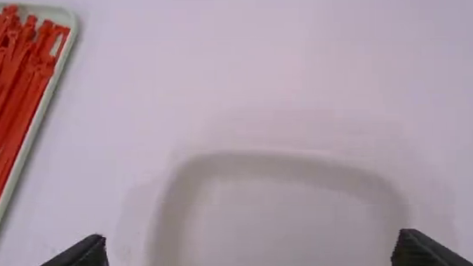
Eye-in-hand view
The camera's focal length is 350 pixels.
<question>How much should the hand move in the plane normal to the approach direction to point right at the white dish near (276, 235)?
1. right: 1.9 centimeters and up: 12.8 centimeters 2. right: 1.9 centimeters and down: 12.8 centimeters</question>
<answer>2</answer>
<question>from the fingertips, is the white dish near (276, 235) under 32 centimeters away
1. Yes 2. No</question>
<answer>1</answer>
